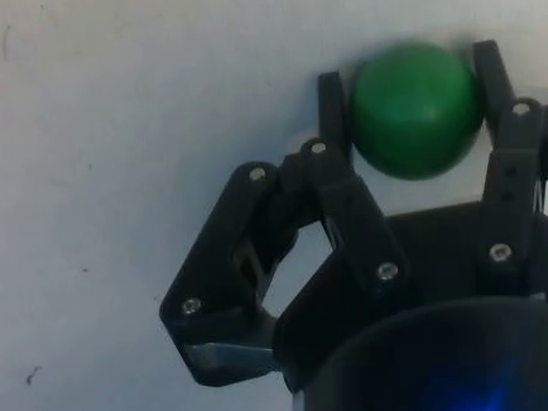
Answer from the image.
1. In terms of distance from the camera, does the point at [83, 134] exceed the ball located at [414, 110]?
yes
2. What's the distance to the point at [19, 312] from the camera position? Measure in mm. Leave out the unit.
335
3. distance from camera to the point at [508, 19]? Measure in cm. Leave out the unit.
24.8
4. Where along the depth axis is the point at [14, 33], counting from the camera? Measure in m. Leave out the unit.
0.248
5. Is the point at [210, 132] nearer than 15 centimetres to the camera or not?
no
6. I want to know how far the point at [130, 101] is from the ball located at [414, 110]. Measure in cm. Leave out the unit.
9.8
